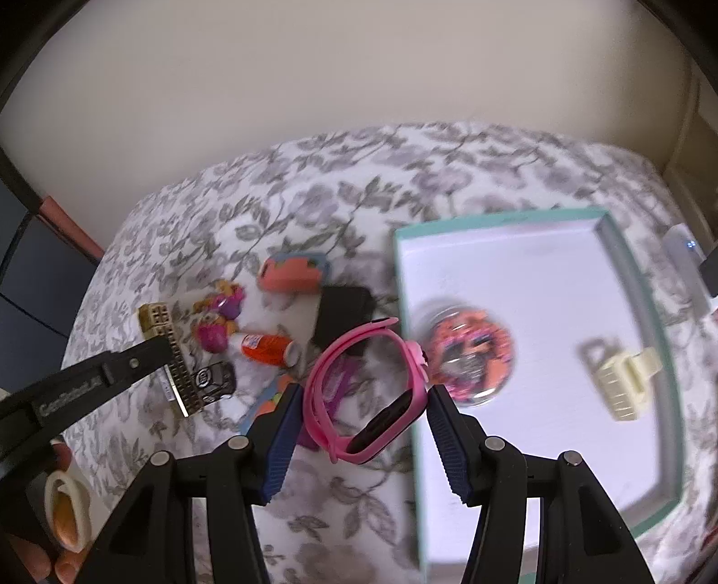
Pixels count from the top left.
| sensor-to-pixel (494, 217) distance | 0.222 m |
| nearest to cam (pixel (357, 128)|pixel (473, 510)) | Pixel (473, 510) |
| pixel (234, 134) depth (from camera) | 0.461 m |
